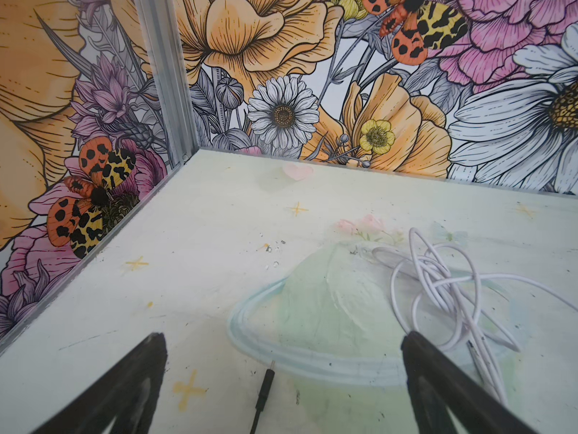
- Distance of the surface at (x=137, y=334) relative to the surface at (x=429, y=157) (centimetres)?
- 47.6 cm
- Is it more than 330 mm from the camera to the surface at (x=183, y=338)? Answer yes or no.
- No
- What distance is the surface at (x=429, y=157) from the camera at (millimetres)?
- 431 mm
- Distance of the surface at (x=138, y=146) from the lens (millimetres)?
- 376 mm
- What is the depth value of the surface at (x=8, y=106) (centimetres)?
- 21.2 cm
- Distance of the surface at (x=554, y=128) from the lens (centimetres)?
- 37.2 cm
